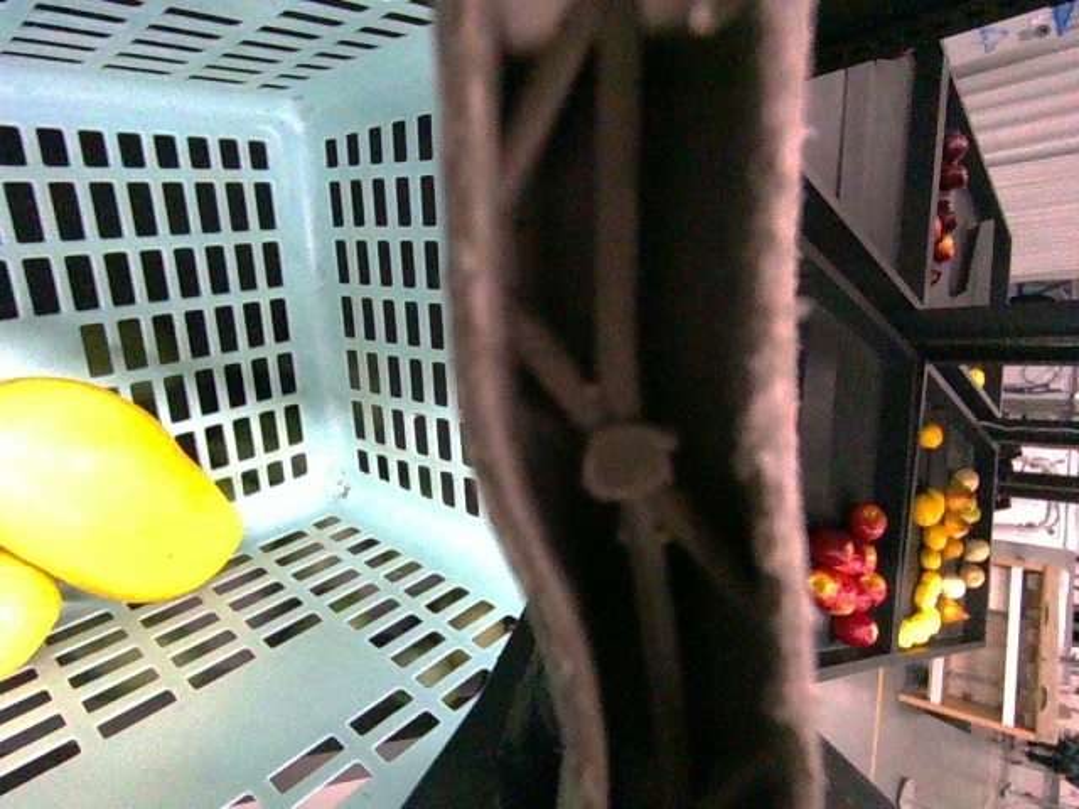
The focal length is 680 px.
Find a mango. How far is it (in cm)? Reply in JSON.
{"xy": [103, 487], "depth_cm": 22.2}
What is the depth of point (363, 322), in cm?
32.8
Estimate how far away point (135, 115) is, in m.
0.262
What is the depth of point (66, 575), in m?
0.229
